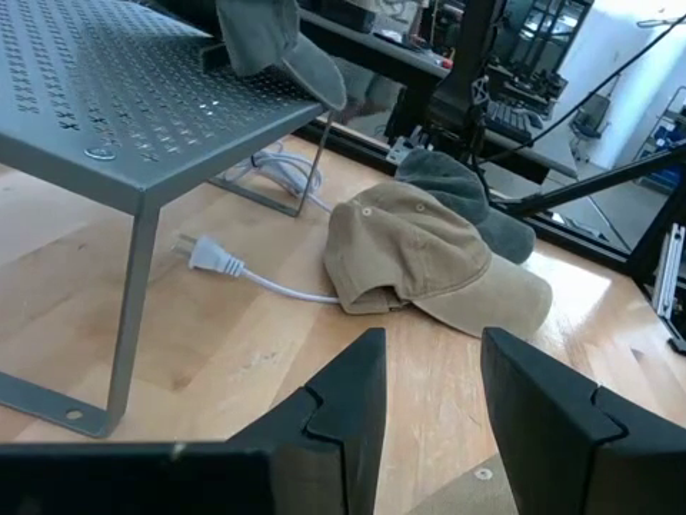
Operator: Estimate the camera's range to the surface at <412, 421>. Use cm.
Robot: About 30.0 centimeters
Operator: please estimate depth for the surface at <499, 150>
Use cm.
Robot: About 102.3 centimeters
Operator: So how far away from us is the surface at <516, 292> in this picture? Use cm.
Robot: About 41.7 centimeters
